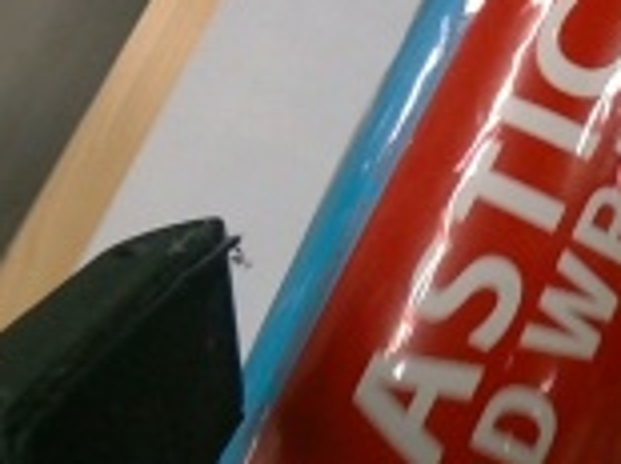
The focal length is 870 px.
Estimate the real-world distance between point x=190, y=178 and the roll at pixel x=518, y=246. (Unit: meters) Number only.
0.314

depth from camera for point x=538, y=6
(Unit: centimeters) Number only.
8.9

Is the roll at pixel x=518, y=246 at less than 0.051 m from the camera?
No.

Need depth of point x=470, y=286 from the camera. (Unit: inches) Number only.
3.4

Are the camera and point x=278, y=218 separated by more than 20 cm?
Yes.

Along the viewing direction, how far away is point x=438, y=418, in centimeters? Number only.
8.6

